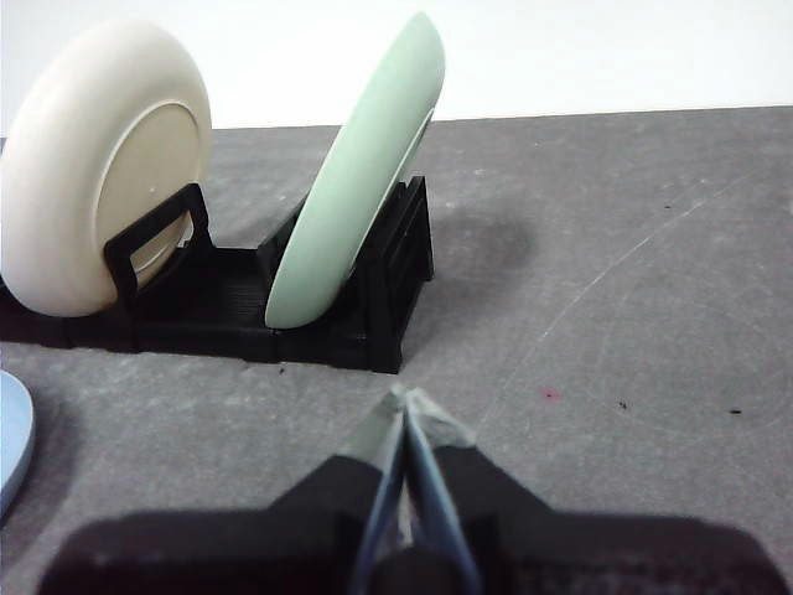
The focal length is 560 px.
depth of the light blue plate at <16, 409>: 307 mm.
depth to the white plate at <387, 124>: 245 mm.
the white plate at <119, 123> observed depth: 308 mm.
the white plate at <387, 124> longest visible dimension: 173 mm.
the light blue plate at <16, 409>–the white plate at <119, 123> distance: 167 mm.
